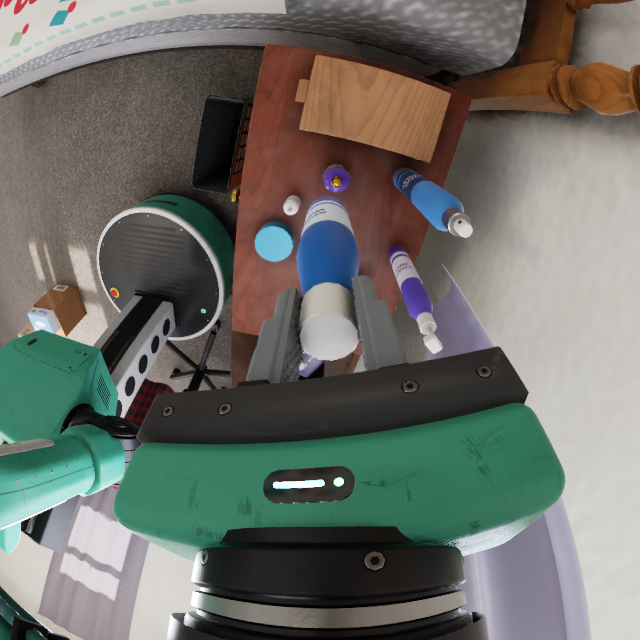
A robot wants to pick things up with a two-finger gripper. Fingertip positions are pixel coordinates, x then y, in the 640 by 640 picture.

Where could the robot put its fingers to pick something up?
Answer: [[278, 200], [303, 212]]

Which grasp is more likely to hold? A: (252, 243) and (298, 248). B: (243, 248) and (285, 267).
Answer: A

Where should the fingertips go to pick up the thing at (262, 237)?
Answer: [[253, 229], [297, 249]]

